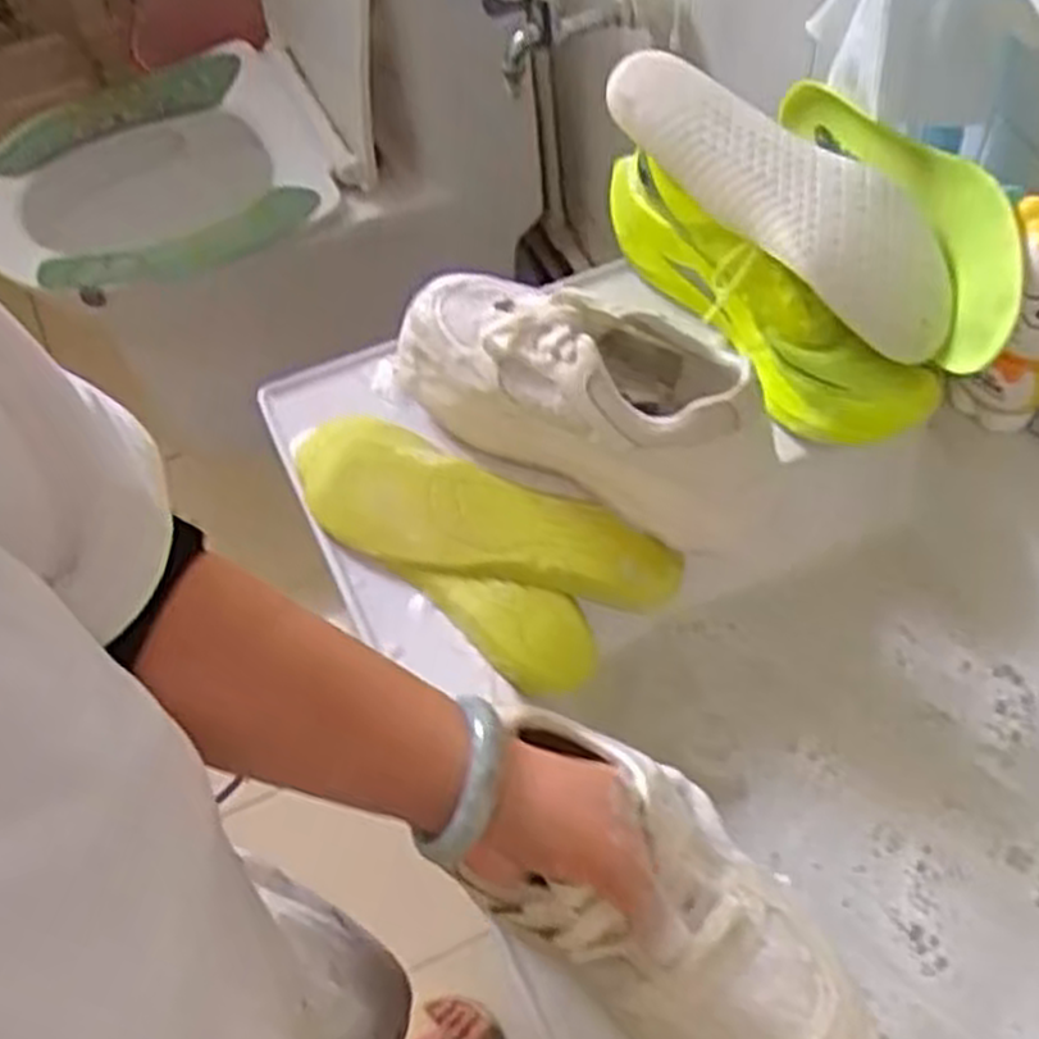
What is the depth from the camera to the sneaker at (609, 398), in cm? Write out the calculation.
Edge pixels: (408, 306), (772, 484)
Actual size across the line of sight ≈ 23.7 cm
Apparent size = √((772 - 408)² + (484 - 306)²) = 405 px
Focal length ≈ 1020 px
Depth = focal length · actual size / apparent size = 1020 · 23.7 / 405 = 59.7 cm
